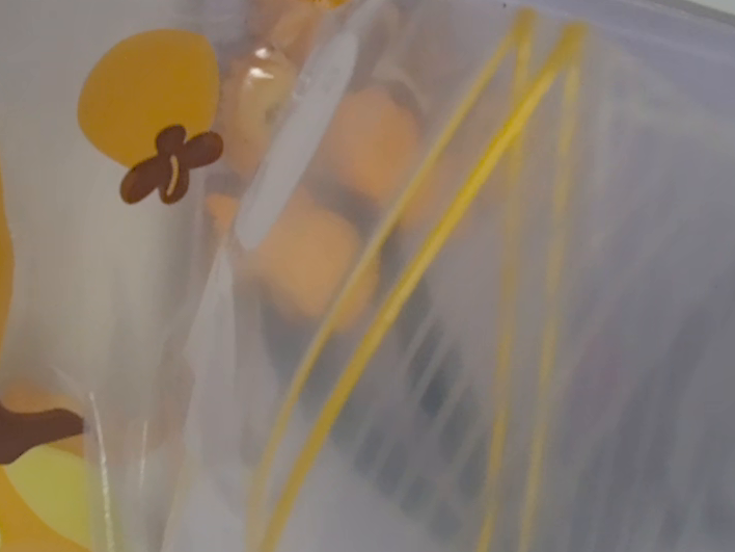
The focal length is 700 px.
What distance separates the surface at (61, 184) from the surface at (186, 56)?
Around 6 centimetres
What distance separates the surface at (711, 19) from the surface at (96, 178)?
Around 29 centimetres
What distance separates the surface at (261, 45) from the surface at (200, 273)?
Around 8 centimetres
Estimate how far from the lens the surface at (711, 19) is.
Around 36 centimetres
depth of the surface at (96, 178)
Around 20 centimetres
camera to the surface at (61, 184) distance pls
Around 20 centimetres
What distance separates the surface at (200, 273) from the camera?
Around 22 centimetres
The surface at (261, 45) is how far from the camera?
Around 23 centimetres
